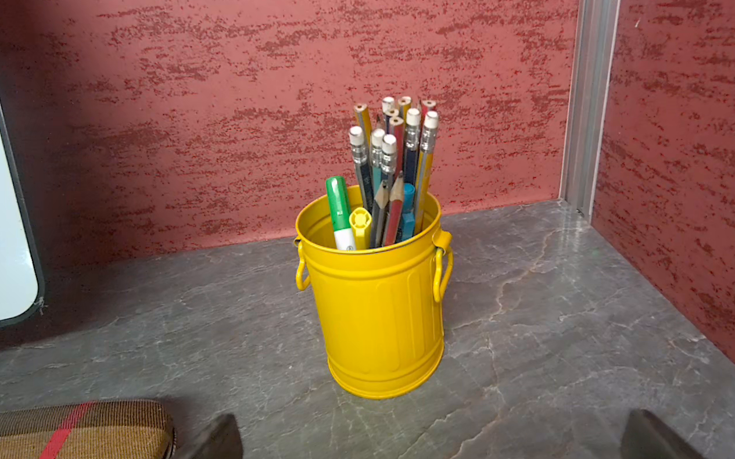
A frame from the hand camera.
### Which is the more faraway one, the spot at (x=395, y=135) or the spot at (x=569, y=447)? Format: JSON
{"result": "spot at (x=569, y=447)"}

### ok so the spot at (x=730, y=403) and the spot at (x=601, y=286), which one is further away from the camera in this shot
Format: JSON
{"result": "spot at (x=601, y=286)"}

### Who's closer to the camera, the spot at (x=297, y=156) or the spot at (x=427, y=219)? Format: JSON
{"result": "spot at (x=427, y=219)"}

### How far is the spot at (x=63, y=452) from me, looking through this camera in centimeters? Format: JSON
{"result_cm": 25.0}

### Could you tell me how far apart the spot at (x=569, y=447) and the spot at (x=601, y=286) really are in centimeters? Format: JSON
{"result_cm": 16.2}

